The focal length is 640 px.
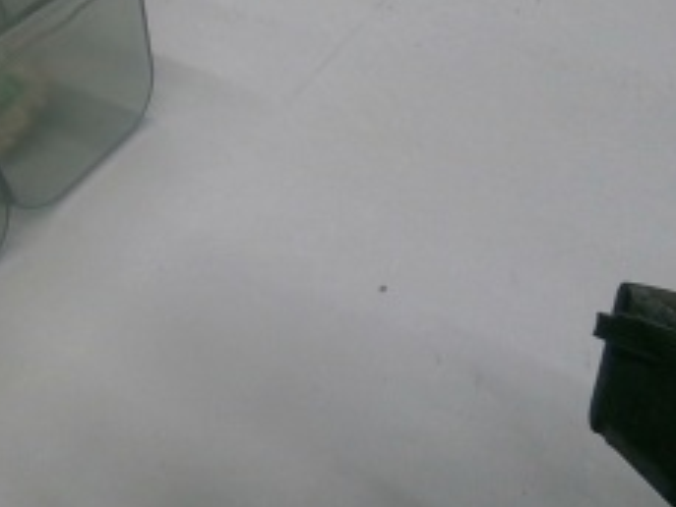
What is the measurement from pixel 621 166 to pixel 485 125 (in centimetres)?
3.7

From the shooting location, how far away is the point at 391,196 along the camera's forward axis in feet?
0.571

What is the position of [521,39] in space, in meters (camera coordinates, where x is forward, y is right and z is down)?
(0.225, 0.058, -0.069)

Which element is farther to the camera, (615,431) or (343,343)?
(343,343)

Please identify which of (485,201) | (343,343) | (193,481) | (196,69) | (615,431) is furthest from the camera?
(196,69)

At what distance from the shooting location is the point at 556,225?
0.563 feet

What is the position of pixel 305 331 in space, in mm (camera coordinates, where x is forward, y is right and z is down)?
(144, -8, 18)

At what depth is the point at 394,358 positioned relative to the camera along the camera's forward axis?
0.142 metres

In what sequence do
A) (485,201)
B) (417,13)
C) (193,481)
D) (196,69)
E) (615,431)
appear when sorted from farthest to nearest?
(417,13), (196,69), (485,201), (193,481), (615,431)

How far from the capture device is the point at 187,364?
136mm

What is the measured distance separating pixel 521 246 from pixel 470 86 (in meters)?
0.064

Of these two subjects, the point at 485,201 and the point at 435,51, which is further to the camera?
the point at 435,51

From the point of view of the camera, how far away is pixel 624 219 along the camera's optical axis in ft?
0.574

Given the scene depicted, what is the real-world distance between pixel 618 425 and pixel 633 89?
0.496ft

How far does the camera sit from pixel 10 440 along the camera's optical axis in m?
0.120

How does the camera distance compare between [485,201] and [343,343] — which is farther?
[485,201]

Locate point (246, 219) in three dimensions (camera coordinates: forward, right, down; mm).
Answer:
(164, -24, -9)

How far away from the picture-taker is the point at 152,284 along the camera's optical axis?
149 millimetres

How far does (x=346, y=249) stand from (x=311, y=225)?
12mm

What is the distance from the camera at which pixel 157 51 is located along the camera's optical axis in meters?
0.212

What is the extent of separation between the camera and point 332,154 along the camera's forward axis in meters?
0.183

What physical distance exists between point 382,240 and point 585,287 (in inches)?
1.85

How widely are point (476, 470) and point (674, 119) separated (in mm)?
129
